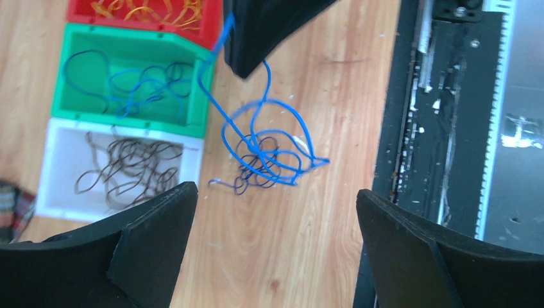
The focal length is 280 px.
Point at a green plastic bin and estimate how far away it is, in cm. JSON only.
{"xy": [136, 49], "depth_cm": 37.3}
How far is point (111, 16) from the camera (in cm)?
37.5
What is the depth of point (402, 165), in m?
0.405
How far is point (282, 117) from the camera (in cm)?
41.1
